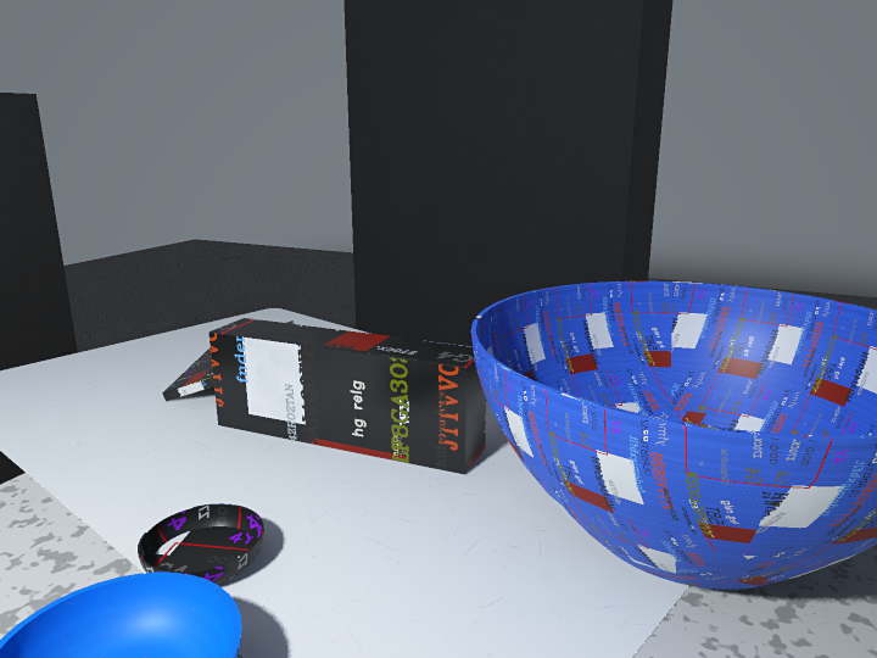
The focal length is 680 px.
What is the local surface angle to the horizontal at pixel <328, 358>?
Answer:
~90°.
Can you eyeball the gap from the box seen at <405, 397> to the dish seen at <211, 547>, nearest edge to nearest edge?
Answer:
~10.1 centimetres.
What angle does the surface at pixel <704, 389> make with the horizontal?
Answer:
~54°.
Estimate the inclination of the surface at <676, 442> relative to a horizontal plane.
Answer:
~83°.
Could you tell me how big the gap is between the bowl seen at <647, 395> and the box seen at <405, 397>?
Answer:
~2.0 centimetres.
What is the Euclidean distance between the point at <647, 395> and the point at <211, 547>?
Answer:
~27.7 centimetres.
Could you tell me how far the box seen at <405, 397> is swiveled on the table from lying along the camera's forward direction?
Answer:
~67°.
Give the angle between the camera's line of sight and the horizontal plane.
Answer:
~17°.
